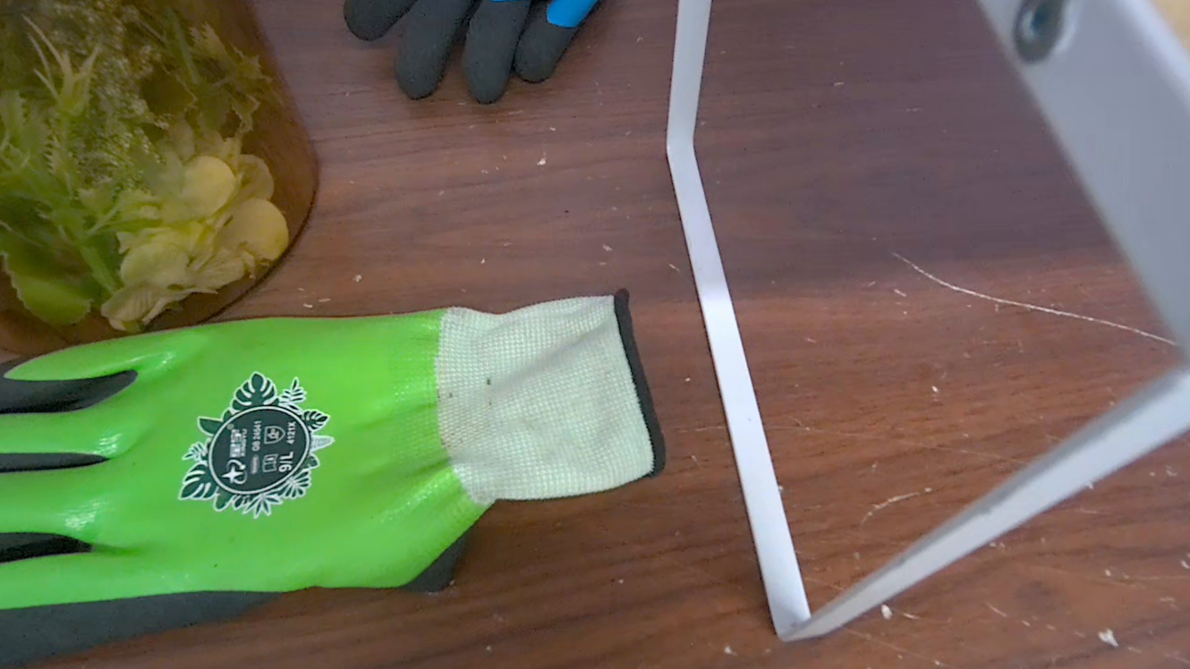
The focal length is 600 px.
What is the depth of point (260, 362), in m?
0.20
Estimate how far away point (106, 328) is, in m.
0.21
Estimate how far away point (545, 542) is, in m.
0.20
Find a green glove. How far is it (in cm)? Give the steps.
Position in the image: (169, 478)
Endpoints: (192, 328), (246, 609)
Size in the image = √((246 − 192)² + (609 − 328)²) = 286 px
Actual size ≈ 9.2 cm
Depth = focal length × actual size / size in the image = 600 × 9.2 / 286 = 19.3 cm
